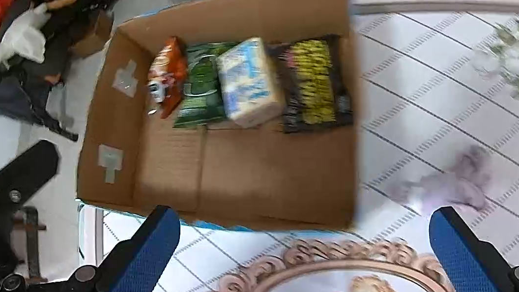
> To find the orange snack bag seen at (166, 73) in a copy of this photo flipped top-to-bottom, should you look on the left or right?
left
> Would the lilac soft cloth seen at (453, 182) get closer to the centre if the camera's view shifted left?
no
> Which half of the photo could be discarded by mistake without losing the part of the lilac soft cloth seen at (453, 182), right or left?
left
